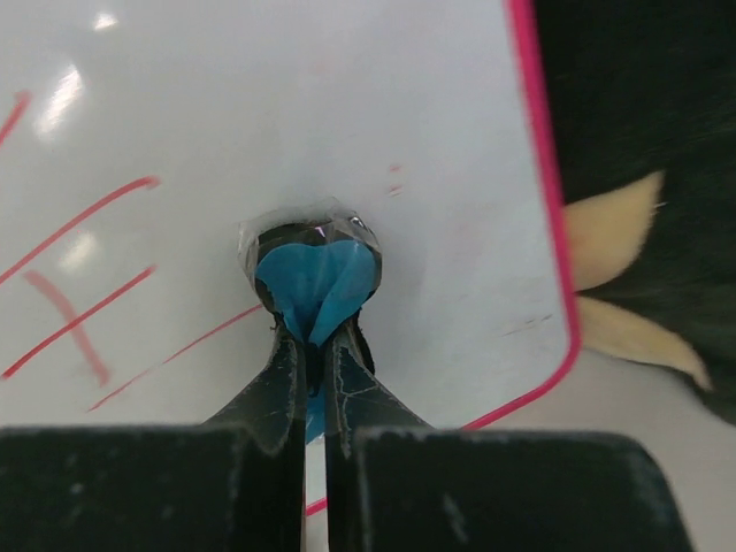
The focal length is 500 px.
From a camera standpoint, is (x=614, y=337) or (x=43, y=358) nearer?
(x=43, y=358)

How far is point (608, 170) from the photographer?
0.519ft

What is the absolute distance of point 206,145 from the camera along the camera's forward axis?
12.8 centimetres

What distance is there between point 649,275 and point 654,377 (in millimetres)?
108

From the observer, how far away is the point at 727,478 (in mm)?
250

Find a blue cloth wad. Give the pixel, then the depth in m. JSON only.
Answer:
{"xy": [315, 282], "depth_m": 0.126}

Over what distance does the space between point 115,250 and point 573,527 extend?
13.2cm

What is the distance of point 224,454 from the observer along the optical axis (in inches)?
1.32

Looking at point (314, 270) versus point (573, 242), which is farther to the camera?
point (573, 242)

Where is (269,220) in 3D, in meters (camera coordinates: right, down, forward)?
(-0.029, -0.016, 0.143)

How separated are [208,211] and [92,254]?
0.034m

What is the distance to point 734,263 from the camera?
16.5 centimetres

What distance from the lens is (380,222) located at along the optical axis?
151 mm

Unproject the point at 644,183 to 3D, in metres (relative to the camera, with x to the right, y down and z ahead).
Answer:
(0.082, -0.028, 0.157)

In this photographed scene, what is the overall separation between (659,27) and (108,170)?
0.146m

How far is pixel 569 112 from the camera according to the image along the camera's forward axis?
15.3 cm

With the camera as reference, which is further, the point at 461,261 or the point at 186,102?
the point at 461,261

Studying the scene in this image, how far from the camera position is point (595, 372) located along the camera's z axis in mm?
265
